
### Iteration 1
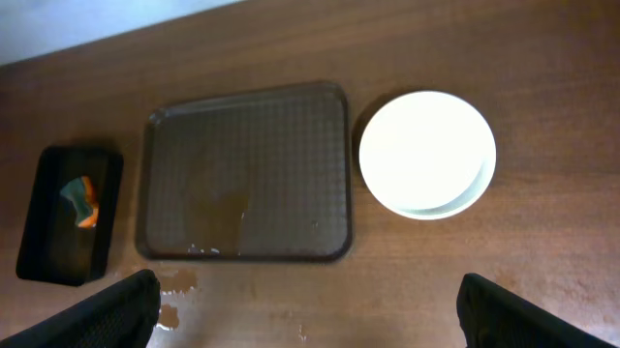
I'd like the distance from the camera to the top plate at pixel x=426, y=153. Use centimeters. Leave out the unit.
47.4
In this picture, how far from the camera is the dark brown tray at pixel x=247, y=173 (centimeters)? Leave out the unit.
56.0
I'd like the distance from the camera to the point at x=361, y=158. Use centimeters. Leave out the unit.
48.5
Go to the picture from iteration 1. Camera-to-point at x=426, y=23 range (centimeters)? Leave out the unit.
52.7

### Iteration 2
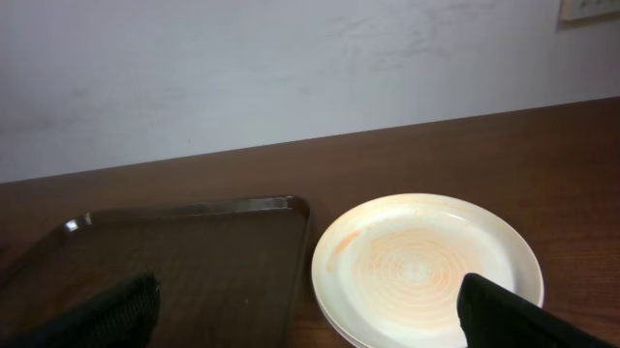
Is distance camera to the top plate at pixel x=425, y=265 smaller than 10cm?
nope
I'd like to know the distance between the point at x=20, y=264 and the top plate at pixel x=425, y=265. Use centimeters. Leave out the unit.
52.8
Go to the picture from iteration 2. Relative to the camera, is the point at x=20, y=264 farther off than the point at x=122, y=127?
nope
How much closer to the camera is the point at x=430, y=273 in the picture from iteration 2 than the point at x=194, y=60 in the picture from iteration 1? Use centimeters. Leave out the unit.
36.4
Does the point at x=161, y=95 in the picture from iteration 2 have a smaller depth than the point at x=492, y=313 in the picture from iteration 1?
nope
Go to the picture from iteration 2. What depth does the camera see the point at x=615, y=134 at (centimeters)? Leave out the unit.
44.2
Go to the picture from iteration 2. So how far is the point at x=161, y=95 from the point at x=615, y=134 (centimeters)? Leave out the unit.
75.4
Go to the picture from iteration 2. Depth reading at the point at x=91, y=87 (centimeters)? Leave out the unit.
62.5
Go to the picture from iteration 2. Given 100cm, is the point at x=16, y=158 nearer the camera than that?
yep
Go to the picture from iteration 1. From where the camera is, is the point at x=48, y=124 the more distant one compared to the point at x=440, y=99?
yep
